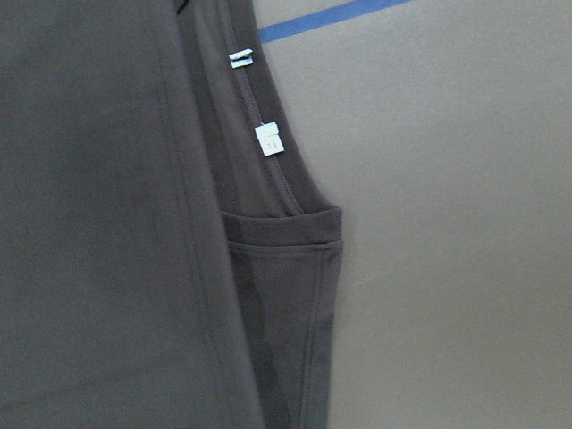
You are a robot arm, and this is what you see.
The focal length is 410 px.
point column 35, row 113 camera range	27.3 centimeters
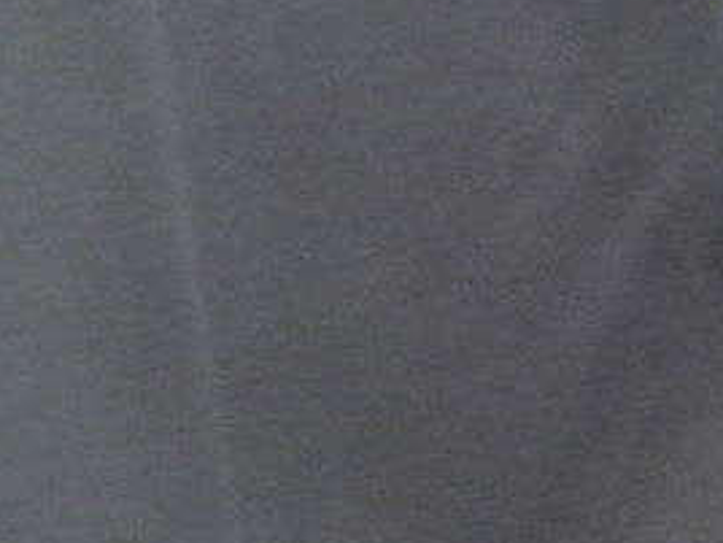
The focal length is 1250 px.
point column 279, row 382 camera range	26.1 centimeters
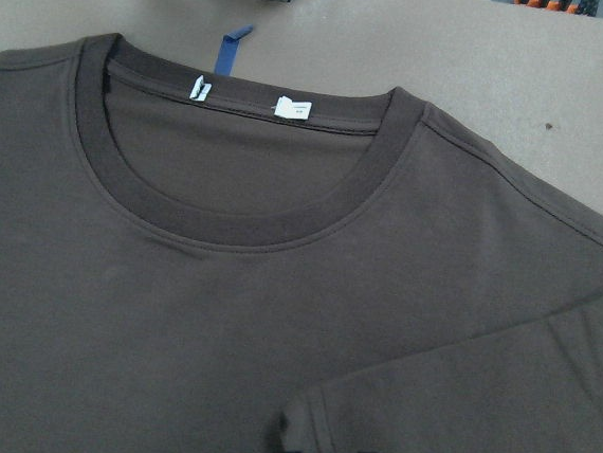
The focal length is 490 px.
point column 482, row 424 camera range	22.7 centimeters
